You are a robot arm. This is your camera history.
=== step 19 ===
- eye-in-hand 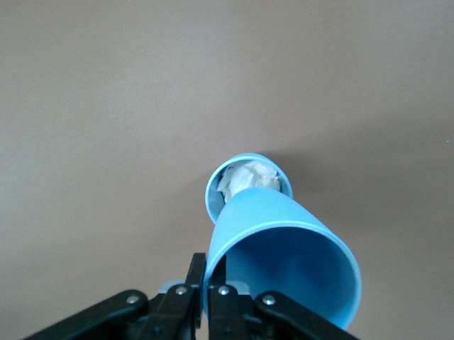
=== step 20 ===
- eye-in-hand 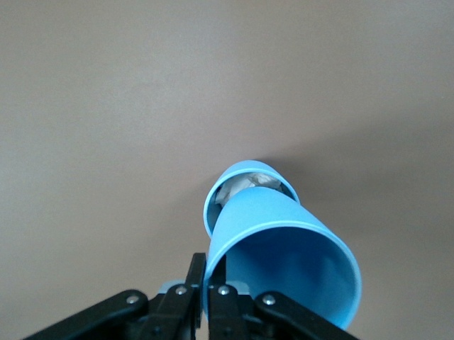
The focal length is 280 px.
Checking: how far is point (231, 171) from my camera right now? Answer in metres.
0.271
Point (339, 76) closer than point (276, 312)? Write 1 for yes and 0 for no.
0
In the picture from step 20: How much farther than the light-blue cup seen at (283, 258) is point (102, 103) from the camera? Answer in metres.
0.097
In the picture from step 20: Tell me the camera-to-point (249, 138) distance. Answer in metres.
0.313
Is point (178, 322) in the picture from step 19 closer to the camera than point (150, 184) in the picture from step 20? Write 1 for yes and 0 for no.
1
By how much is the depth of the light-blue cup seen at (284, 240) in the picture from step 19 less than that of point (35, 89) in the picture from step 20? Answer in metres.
0.088
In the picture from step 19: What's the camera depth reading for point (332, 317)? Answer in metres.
0.143
